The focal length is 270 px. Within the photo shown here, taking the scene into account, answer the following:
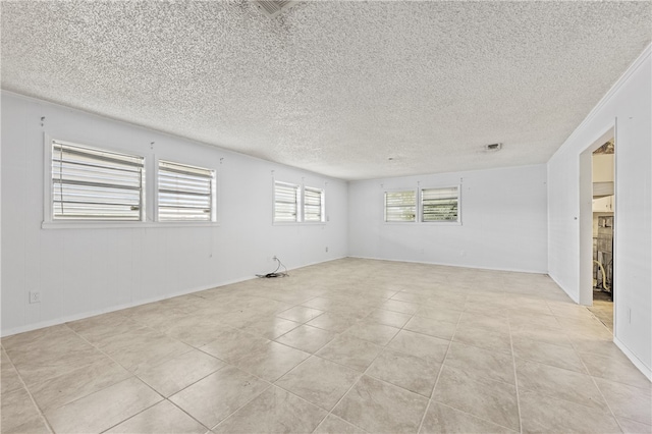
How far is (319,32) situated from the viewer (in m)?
1.82

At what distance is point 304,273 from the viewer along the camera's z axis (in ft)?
19.3

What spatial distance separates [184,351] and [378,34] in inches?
117

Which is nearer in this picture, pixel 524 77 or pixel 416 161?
pixel 524 77

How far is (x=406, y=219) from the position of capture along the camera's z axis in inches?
296

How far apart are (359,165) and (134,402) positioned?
17.7 ft

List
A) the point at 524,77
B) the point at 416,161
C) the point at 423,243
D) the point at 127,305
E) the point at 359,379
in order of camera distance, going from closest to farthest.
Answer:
the point at 359,379 < the point at 524,77 < the point at 127,305 < the point at 416,161 < the point at 423,243

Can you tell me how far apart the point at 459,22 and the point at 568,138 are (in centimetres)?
365

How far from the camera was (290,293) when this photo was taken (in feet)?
13.9

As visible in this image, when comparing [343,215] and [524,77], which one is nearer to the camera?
[524,77]

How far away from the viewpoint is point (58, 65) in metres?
2.22

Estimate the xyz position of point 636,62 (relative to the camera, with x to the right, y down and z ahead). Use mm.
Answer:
(2451, -1220, 2111)

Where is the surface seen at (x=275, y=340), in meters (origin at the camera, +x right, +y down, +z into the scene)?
(-0.49, 1.19, 2.57)

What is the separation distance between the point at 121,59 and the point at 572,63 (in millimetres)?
3617

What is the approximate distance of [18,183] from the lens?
2770 mm

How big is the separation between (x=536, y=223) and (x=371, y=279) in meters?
3.92

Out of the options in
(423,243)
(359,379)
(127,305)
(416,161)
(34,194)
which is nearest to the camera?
(359,379)

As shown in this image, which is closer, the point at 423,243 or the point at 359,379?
the point at 359,379

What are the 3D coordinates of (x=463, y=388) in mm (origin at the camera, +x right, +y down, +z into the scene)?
(941, 1179, 1835)

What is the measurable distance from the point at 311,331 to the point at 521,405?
1766 millimetres

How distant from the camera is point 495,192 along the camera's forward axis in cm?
628

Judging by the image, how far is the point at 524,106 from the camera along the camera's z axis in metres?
2.98

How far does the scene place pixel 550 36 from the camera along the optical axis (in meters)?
1.84
